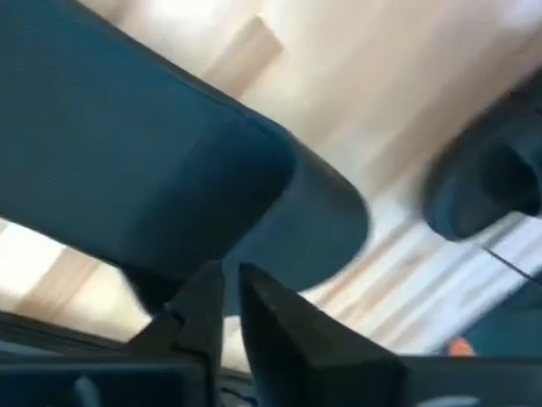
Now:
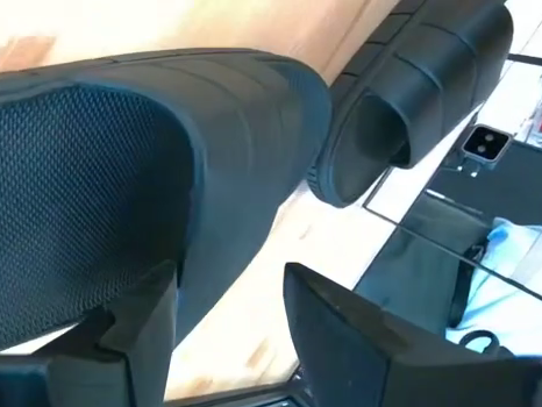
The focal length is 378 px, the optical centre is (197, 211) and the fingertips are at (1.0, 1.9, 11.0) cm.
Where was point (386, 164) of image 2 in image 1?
[508, 209]
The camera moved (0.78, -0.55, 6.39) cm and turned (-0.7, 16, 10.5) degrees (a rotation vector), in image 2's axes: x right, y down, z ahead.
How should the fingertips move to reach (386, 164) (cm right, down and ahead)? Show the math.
In image 1: (508, 209)
Lens distortion: small, but there's too little parallax to triangulate reliably
Depth ≈ 31.5 cm
Right of the camera ≈ 15.9 cm
Down from the camera ≈ -4.0 cm
From the fingertips = (right, down, depth) − fingertips = (15.9, -4.0, 31.5) − (1.0, 1.9, 11.0) = (14.9, -5.9, 20.5) cm
Is that point where the fingertips would close? no
